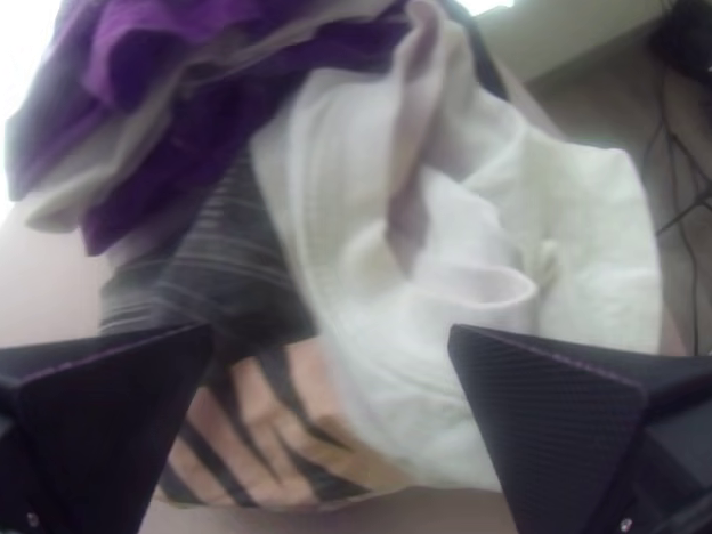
Pick the nearer of the spot at column 114, row 169 and the spot at column 514, row 57. Answer in a sentence. The spot at column 114, row 169 sits closer.
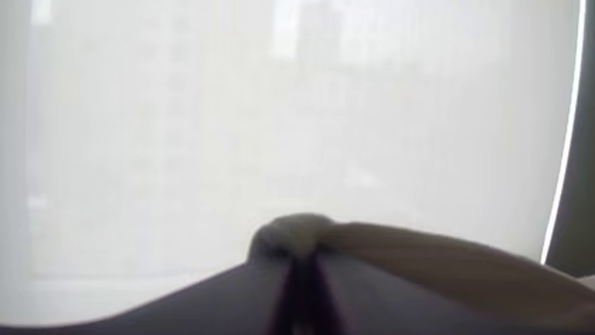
Pick the nearer of the spot at column 542, row 224 and the spot at column 344, row 137. Answer in a sentence. The spot at column 344, row 137 sits closer.
